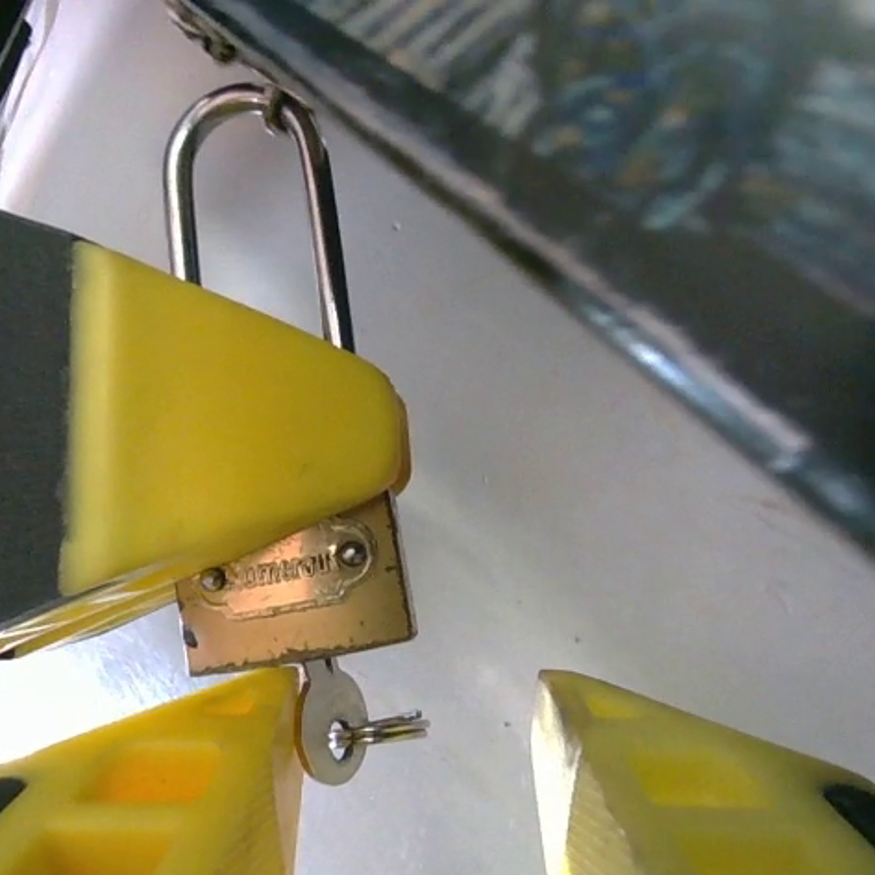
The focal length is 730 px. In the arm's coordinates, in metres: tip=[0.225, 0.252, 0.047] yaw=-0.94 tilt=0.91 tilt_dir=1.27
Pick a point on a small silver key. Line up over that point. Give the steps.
Small silver key: at (328, 718)
Where the gripper would land: (557, 683)
Error right in the picture ≈ -0.010 m
Error up in the picture ≈ -0.002 m
Picture right, in the arm's axes = (cos(yaw), sin(yaw)) = (cos(-0.94), sin(-0.94)) = (0.590, -0.808)
Picture up, in the arm's axes = (-sin(yaw), cos(yaw)) = (0.808, 0.590)
Move = error right · picture right + error up · picture up = -0.010 · (0.590, -0.808) + (-0.002) · (0.808, 0.590) = (-0.008, 0.007) m
Goal = tip + move = (0.225, 0.252) + (-0.008, 0.007) = (0.217, 0.259) m
Distance to move = √((-0.008)² + 0.007²) = 0.011 m
Lined up before the move (within 0.02 m)? 0.011 < 0.02, so yes
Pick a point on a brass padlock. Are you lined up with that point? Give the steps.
Brass padlock: at (304, 589)
Where the gripper would land: (557, 683)
Error right in the picture ≈ -0.009 m
Error up in the picture ≈ 0.014 m
Picture right, in the arm's axes = (cos(yaw), sin(yaw)) = (cos(-0.94), sin(-0.94)) = (0.590, -0.808)
Picture up, in the arm's axes = (-sin(yaw), cos(yaw)) = (0.808, 0.590)
Move = error right · picture right + error up · picture up = -0.009 · (0.590, -0.808) + 0.014 · (0.808, 0.590) = (0.006, 0.016) m
Goal = tip + move = (0.225, 0.252) + (0.006, 0.016) = (0.231, 0.268) m
Distance to move = √(0.006² + 0.016²) = 0.017 m
Lined up (within 0.02 m)? 0.017 < 0.02, so yes
